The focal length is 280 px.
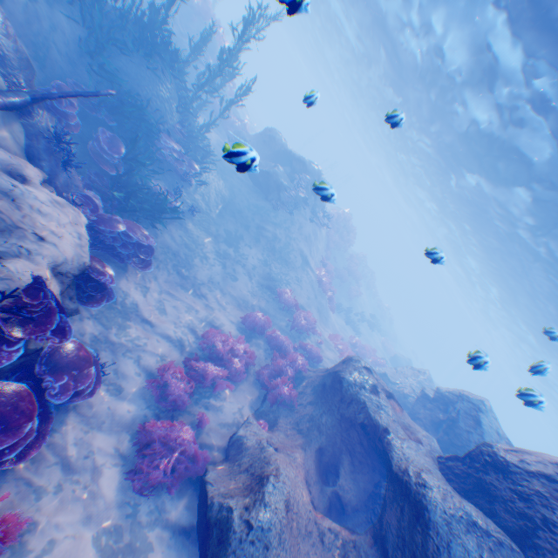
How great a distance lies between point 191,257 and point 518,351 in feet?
151

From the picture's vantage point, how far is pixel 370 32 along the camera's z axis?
2000cm

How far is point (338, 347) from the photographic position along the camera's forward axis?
16.8m

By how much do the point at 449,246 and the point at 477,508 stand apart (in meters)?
38.4

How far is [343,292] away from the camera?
27.6 meters

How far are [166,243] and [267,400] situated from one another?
6906 millimetres

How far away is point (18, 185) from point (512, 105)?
55.8ft

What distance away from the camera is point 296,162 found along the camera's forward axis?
19.5 metres

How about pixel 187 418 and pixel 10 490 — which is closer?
pixel 10 490

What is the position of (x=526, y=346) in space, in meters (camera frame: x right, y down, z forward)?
(28.99, 7.92, 32.72)

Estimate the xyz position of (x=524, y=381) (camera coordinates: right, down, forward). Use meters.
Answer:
(41.24, 17.21, 46.88)

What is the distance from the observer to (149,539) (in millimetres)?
5242

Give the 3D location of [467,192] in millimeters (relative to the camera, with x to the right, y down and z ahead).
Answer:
(14462, -6646, 21375)

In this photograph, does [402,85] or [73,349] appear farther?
[402,85]

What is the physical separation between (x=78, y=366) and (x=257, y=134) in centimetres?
1978

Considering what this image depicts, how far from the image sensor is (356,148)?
62.7 meters

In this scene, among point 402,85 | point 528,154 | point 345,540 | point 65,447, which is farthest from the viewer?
point 402,85

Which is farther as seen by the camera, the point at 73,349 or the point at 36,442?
the point at 73,349

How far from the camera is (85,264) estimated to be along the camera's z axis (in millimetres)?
5410

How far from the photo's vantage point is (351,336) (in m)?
21.4

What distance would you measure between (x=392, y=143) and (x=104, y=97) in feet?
103

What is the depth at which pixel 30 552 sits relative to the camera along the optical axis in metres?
4.03

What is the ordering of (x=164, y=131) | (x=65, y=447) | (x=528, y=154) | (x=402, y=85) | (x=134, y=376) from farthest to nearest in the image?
1. (x=402, y=85)
2. (x=528, y=154)
3. (x=164, y=131)
4. (x=134, y=376)
5. (x=65, y=447)
